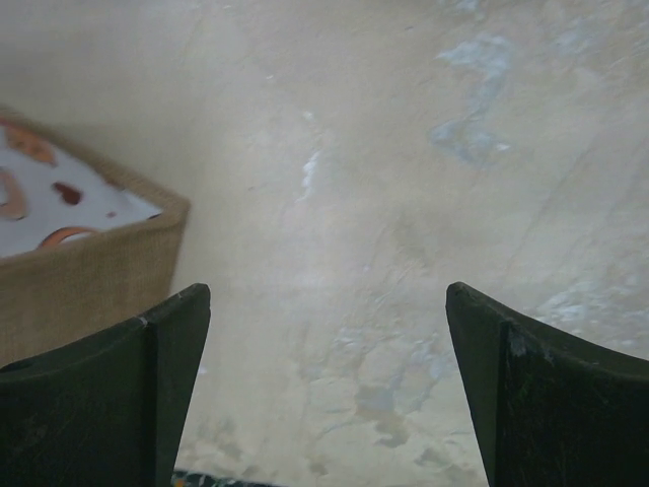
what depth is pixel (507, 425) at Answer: about 9.8 cm
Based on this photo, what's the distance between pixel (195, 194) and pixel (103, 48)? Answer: about 9.6 cm
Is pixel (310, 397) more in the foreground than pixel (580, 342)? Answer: nope
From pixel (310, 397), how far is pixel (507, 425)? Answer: about 18.6 cm
